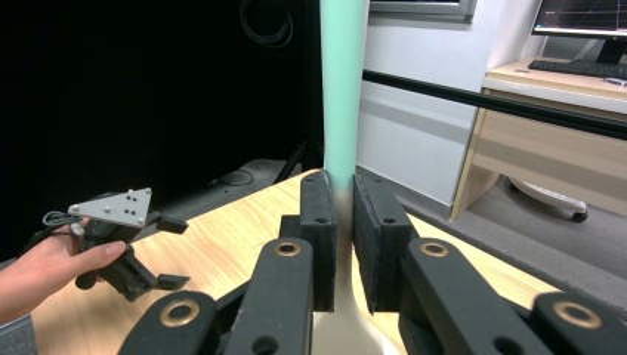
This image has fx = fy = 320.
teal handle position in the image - x=342, y=89
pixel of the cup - Not found.
